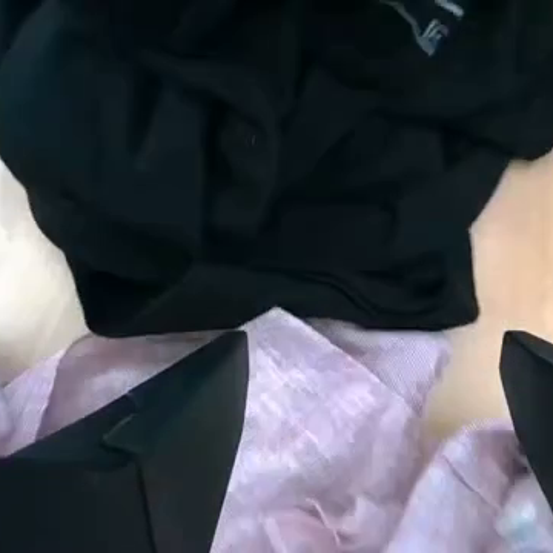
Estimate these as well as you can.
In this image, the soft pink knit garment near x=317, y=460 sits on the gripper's left.
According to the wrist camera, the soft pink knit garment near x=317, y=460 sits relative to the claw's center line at 0.06 meters down.
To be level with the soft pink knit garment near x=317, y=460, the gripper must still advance 0.04 meters.
